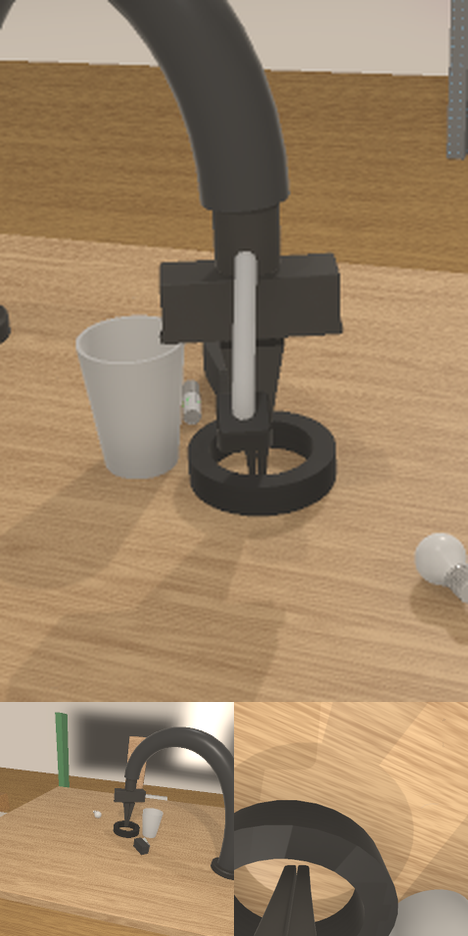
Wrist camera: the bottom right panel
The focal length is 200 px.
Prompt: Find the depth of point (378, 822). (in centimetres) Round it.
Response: 11 cm

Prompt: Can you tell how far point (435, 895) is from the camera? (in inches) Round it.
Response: 5 in

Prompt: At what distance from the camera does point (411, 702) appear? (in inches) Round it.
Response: 3 in

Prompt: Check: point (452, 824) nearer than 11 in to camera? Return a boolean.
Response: true

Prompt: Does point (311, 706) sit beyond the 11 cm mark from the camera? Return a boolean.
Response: false

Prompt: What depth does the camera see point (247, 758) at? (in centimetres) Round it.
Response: 8 cm

